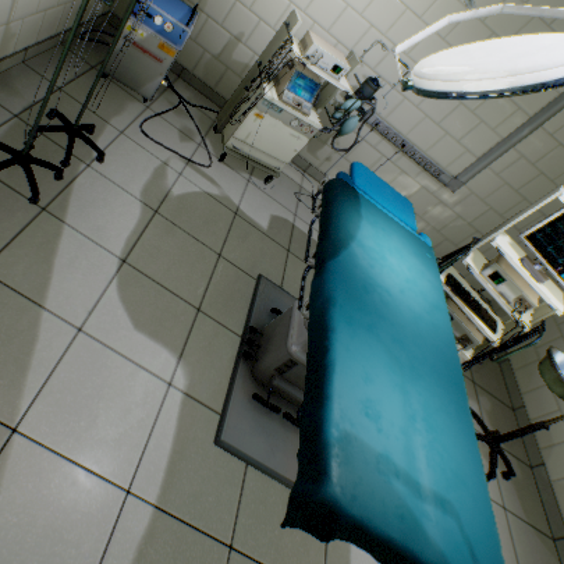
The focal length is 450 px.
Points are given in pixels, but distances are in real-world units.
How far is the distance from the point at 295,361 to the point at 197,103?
262cm

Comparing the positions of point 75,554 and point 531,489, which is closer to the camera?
point 75,554

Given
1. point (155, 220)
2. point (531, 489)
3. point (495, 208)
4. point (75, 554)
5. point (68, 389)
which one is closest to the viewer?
point (75, 554)

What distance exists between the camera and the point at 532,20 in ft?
11.0

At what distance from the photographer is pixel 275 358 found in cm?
237

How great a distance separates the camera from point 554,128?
388cm

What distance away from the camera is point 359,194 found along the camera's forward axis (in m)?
2.58

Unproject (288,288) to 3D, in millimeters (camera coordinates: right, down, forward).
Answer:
(29, 32, 3184)

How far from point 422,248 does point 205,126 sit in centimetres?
211

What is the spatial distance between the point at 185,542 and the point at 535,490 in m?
2.99

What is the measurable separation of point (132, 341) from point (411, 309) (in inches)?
52.2

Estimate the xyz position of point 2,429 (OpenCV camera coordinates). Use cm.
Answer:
(-104, 54, 160)

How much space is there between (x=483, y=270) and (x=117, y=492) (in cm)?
247

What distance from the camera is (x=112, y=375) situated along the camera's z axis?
6.53ft

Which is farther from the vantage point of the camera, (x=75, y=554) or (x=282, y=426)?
(x=282, y=426)

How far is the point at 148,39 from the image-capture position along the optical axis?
9.30 feet

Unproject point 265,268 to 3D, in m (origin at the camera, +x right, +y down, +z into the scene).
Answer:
(-0.13, -0.11, 3.14)

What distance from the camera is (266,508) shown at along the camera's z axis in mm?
2178

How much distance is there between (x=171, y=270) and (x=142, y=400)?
0.80 m

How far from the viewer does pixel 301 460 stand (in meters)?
1.42

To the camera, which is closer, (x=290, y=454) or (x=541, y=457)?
(x=290, y=454)

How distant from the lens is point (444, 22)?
1905 mm

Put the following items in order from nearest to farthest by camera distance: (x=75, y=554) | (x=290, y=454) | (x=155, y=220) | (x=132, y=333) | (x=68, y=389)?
(x=75, y=554), (x=68, y=389), (x=132, y=333), (x=290, y=454), (x=155, y=220)
